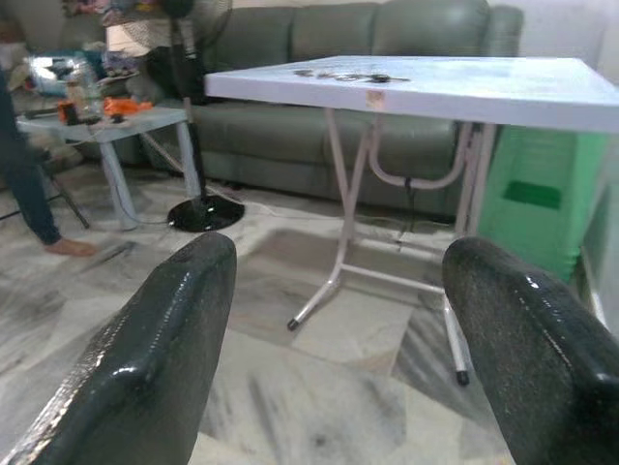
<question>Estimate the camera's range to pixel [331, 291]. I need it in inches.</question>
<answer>The depth is 51.8 inches.</answer>
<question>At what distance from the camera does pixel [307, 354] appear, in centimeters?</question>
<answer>Roughly 107.9 centimeters from the viewpoint.</answer>
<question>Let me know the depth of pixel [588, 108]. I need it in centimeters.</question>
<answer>Looks like 56.9 centimeters.</answer>
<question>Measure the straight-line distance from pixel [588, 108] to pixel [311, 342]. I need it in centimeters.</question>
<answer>About 83.9 centimeters.</answer>
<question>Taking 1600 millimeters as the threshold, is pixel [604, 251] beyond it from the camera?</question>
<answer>no</answer>
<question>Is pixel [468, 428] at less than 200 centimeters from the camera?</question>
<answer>yes</answer>
